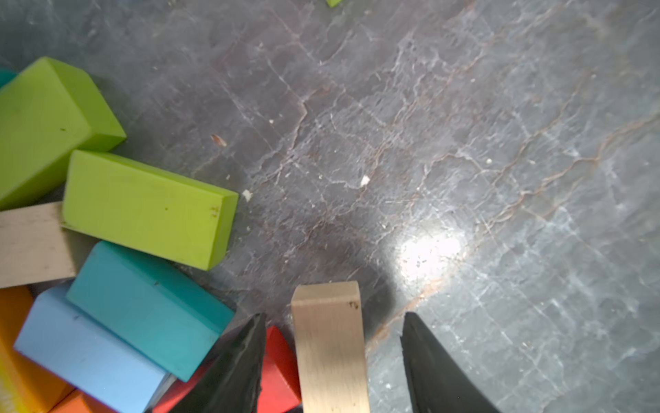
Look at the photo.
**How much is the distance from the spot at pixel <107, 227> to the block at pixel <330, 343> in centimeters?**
9.8

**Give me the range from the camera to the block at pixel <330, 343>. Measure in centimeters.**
9.5

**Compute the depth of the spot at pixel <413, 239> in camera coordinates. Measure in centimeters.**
10.4

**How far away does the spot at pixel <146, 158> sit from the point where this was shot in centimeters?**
10.1

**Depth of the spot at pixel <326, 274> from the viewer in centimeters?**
10.7

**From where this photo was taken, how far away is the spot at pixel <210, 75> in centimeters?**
9.6

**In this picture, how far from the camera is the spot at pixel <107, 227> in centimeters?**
8.9

